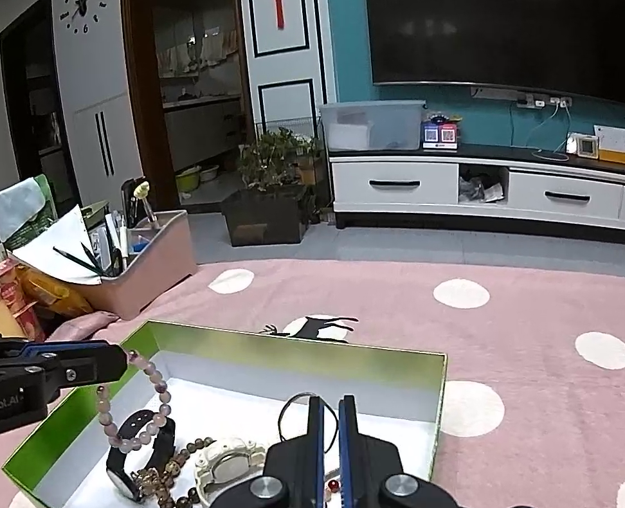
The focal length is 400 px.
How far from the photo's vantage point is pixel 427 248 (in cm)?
168.5

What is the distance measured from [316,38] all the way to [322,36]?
0.032 metres

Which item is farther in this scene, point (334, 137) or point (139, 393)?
point (334, 137)

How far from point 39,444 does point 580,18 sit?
2.371m

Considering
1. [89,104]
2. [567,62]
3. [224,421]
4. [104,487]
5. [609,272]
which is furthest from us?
[89,104]

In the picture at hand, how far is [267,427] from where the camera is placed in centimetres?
30.6

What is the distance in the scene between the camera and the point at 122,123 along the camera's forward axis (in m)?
2.475

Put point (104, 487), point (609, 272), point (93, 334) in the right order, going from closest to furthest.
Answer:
point (104, 487) < point (93, 334) < point (609, 272)

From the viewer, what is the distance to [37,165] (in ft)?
10.538

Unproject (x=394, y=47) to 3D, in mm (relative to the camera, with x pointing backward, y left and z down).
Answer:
(-1789, -394, -1059)

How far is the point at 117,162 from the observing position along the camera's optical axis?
2.620m

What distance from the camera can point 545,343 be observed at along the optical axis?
361mm

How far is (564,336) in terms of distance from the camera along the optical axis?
0.365 meters

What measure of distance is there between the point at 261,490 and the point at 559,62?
217.3cm

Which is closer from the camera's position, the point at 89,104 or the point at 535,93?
the point at 535,93

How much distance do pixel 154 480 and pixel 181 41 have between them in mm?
4489

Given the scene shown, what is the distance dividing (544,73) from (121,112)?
2.605 metres

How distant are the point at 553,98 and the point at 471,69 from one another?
1.472 feet

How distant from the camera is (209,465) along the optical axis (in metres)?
0.235

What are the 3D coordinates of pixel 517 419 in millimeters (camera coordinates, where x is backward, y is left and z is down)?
(-275, -171, 133)

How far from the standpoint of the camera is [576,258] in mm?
1469

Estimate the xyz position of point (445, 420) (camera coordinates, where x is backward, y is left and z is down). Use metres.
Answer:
(-0.290, -0.109, 0.135)

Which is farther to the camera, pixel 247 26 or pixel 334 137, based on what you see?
pixel 247 26
